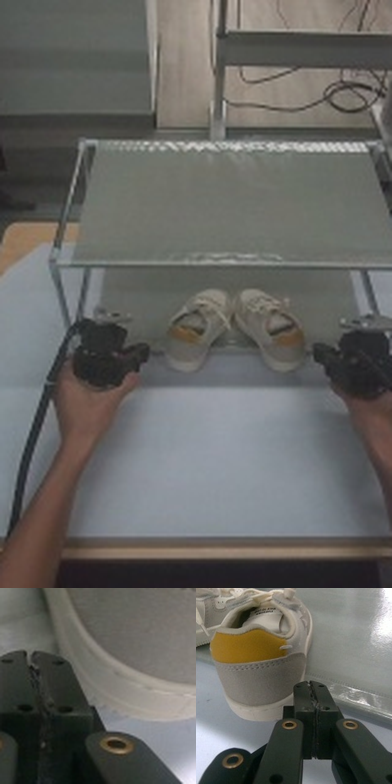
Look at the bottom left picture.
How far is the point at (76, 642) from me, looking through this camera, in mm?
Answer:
Approx. 134 mm.
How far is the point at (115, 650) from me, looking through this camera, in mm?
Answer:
Approx. 128 mm.
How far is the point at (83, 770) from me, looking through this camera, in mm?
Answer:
Approx. 77 mm.
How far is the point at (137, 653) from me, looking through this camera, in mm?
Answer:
Approx. 136 mm.
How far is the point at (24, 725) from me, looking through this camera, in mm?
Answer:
Approx. 81 mm.
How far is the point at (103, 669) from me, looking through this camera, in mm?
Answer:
Approx. 129 mm.
